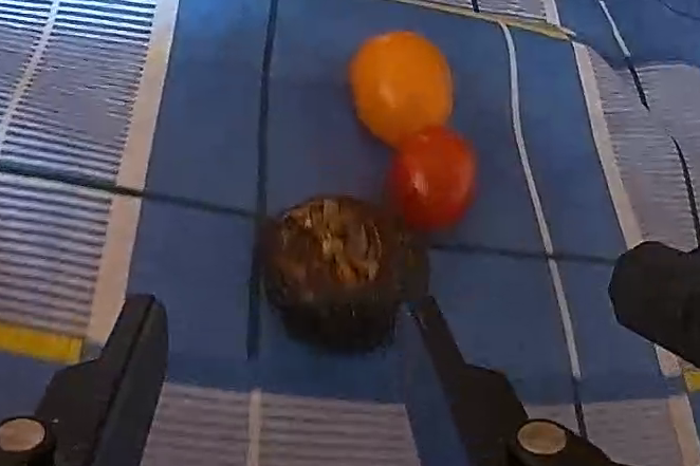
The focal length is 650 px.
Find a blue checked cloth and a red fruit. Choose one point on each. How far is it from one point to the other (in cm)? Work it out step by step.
Blue checked cloth: pixel (66, 112), depth: about 18.8 cm
Red fruit: pixel (430, 184), depth: about 18.1 cm
Offset in the image plane: about 10.9 cm
Depth offset = 18.8 - 18.1 = 0.7 cm
Straight-line distance = sqrt(offset in the image plane^2 + depth offset^2) = sqrt(10.9^2 + 0.7^2) = 10.9 cm
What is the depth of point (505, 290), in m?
0.183
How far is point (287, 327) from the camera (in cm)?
16.1
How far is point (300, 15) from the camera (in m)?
0.228
